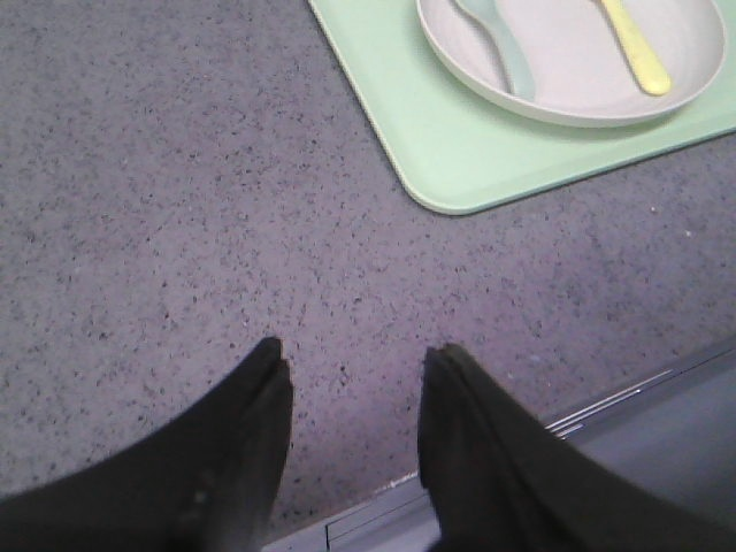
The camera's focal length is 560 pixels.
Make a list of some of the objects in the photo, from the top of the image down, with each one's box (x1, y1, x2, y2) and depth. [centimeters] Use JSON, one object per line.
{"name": "light green tray", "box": [309, 0, 736, 214], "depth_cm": 37.3}
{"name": "white plate", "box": [416, 0, 727, 128], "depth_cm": 40.9}
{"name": "yellow utensil handle", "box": [600, 0, 672, 95], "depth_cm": 40.1}
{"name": "pale green utensil", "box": [455, 0, 536, 101], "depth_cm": 39.0}

